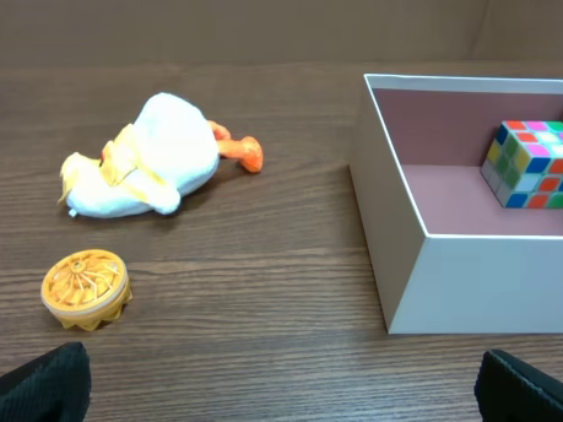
- the duck depth along approach from the jaw tips: 22 cm
- the round toy near 86,293/the colourful puzzle cube closer to jaws: the round toy
- lateral correction for the duck: left
